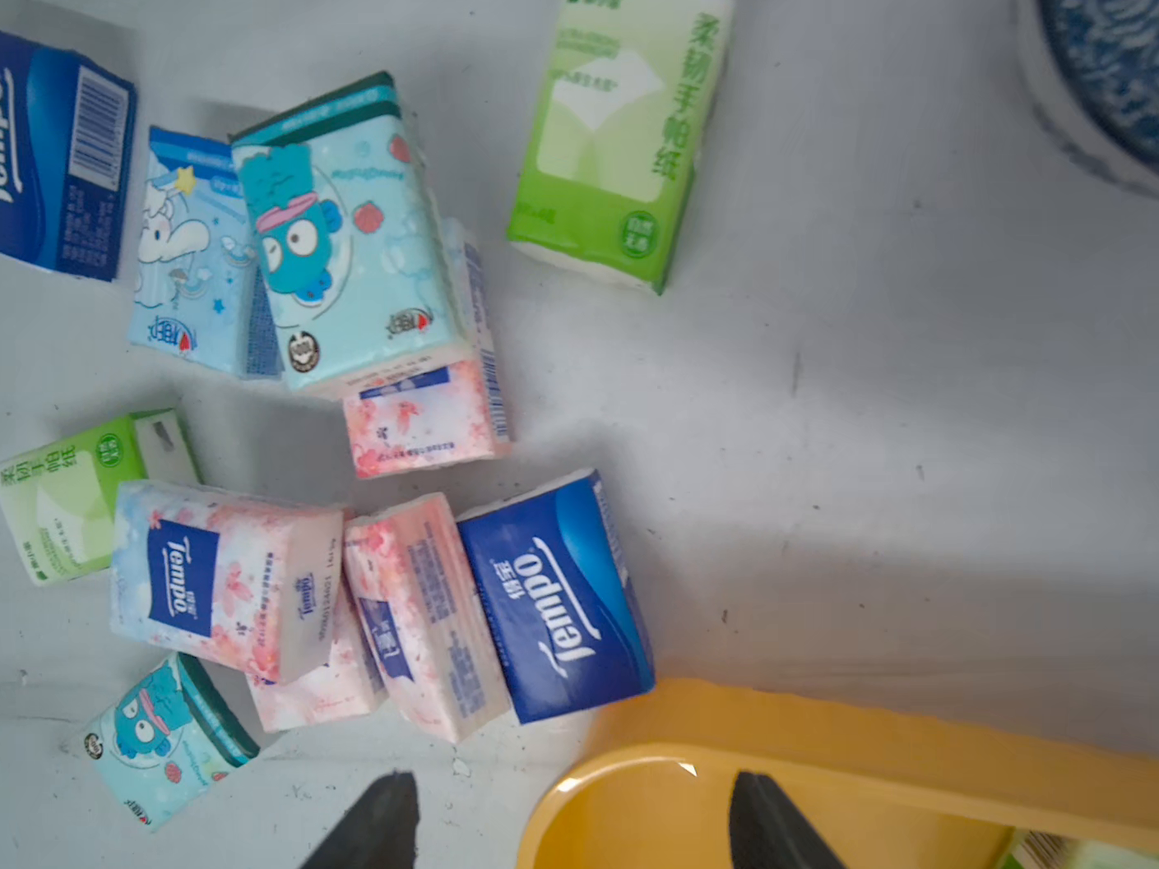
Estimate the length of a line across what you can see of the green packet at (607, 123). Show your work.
True size ≈ 5.0 cm
Edge pixels: (538, 107), (699, 146)
Size in the image = √((699 − 538)² + (146 − 107)²) = 166 px
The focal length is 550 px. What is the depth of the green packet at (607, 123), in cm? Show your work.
Depth = focal length × true size / size in the image = 550 × 5.0 / 166 = 16.6 cm
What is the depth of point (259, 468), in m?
0.234
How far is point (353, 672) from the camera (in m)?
0.209
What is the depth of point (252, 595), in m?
0.174
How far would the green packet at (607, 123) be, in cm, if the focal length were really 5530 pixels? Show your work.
Depth = focal length × true size / size in the image = 5530 × 5.0 / 166 = 166.6 cm
